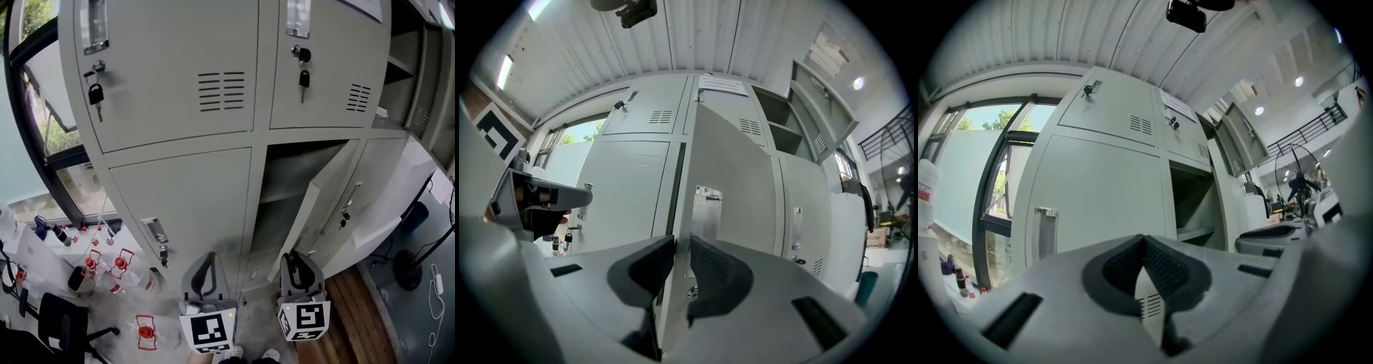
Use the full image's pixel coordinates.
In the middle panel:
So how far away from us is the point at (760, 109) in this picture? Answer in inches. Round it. Somewhere near 12 inches.
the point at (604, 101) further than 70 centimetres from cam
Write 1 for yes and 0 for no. 1
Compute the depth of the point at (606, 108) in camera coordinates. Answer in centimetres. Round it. 133 centimetres from the camera.
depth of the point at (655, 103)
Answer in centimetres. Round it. The point at (655, 103) sits about 34 centimetres away.
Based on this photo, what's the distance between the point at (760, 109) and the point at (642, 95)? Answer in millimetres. Around 479 millimetres, point to point.
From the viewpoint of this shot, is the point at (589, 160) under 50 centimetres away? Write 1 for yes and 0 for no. 1
